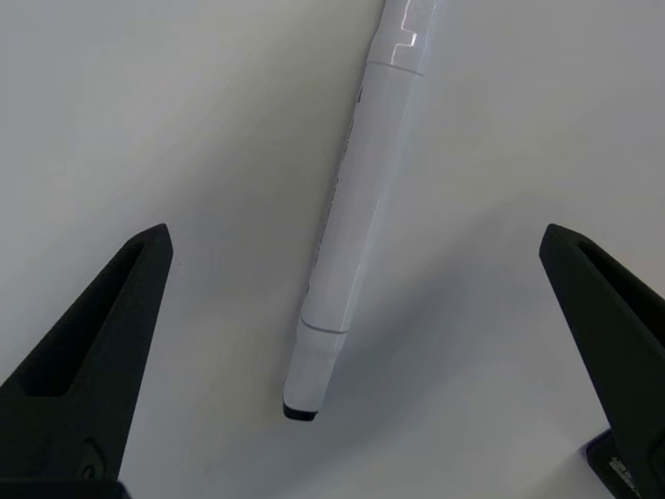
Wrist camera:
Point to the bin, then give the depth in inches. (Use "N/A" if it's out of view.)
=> N/A
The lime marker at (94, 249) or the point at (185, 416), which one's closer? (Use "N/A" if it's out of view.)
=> N/A
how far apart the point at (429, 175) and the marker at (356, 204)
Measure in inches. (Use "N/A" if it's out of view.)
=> Straight line: 1.2 inches.
